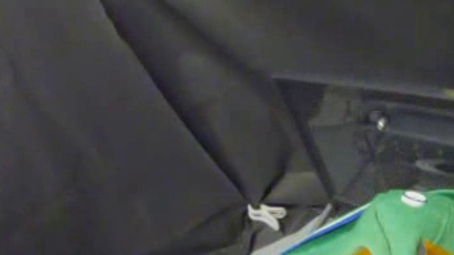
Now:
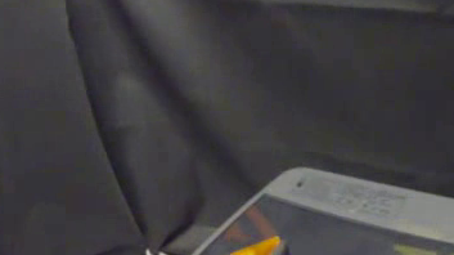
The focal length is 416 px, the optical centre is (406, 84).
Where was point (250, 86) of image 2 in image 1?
[312, 54]
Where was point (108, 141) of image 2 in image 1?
[189, 118]
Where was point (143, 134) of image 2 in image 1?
[221, 105]
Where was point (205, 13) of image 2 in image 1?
out of view
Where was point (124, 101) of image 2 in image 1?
[194, 79]
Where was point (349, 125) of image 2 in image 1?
[420, 84]
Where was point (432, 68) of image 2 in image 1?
out of view
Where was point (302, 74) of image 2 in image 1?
[362, 39]
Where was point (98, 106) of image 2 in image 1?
[170, 90]
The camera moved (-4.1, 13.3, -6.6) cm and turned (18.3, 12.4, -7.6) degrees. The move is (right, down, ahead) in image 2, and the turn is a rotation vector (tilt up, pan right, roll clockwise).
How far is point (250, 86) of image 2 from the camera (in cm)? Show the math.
Match in image 1: (312, 54)
Lens distortion: too large to triangulate
Depth: about 76.4 cm
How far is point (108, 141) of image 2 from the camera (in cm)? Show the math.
Match in image 1: (189, 118)
Lens distortion: too large to triangulate
Depth: about 84.4 cm
